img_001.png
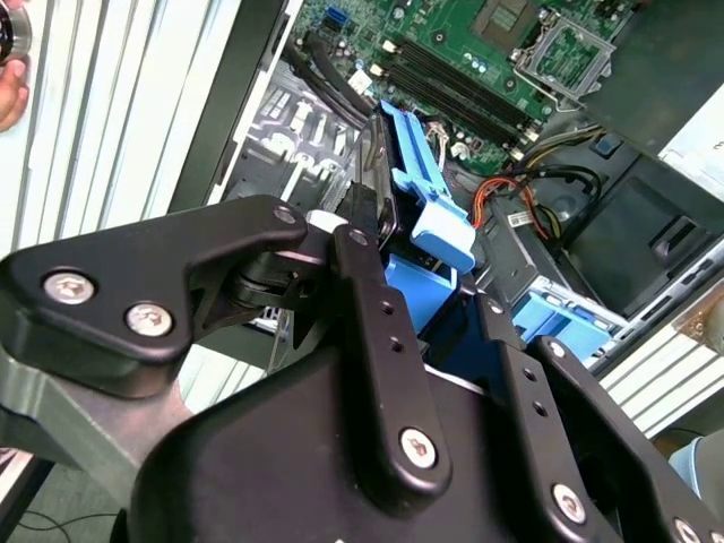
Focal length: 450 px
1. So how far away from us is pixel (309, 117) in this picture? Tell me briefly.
Roughly 14.4 inches from the viewpoint.
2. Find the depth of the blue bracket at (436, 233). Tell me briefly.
Around 5.1 inches.
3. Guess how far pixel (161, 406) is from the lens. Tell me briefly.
2.6 inches or so.
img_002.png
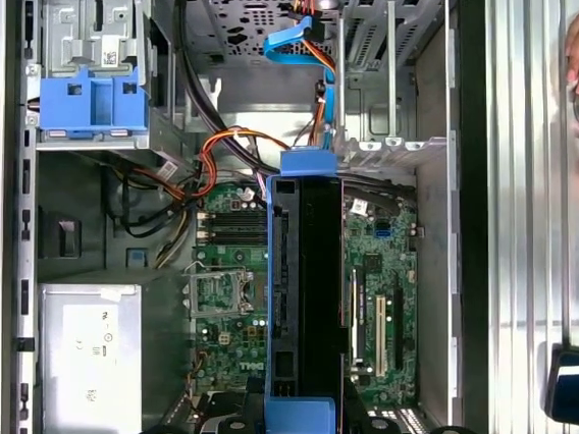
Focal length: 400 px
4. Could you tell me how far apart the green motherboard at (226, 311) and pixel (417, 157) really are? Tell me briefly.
Close to 10.0 inches.
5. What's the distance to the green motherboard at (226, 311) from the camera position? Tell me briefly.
Depth: 17.2 inches.
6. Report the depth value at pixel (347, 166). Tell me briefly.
Roughly 16.8 inches from the viewpoint.
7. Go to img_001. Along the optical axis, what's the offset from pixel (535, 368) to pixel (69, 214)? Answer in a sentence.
It's 15.2 inches farther away.
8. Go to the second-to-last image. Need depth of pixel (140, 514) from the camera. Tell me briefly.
Somewhere near 2.0 inches.
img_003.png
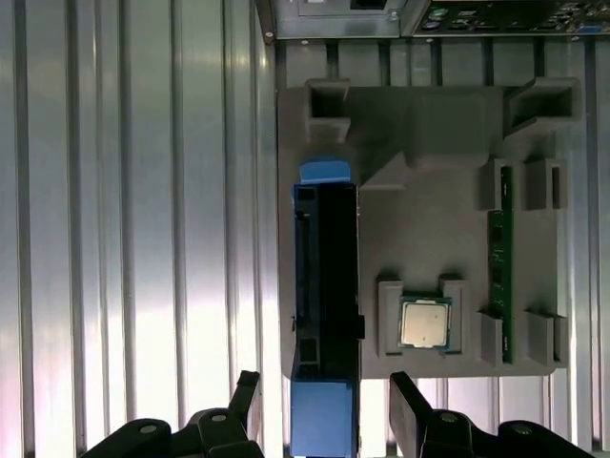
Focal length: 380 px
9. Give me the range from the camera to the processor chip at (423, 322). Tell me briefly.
Roughly 10.5 inches.
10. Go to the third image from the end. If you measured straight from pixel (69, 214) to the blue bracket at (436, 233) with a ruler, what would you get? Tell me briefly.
Roughly 19.4 inches in a straight line.
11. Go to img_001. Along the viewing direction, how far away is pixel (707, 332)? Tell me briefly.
Around 21.4 inches.
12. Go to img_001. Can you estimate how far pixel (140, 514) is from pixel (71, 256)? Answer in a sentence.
It comes to 1.6 inches.
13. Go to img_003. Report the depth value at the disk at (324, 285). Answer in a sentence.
Its depth is about 5.2 inches.
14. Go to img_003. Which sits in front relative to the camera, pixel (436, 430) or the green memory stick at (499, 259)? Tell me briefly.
Pixel (436, 430), by the look of it.
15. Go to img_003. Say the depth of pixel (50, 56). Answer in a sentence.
That's 11.3 inches.
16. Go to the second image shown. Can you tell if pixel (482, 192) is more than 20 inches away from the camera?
No
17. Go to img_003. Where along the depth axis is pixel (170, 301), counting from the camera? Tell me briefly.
Around 11.4 inches.
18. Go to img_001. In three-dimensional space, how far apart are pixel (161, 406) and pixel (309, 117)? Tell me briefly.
Approximately 13.0 inches.
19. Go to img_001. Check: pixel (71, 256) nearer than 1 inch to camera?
No
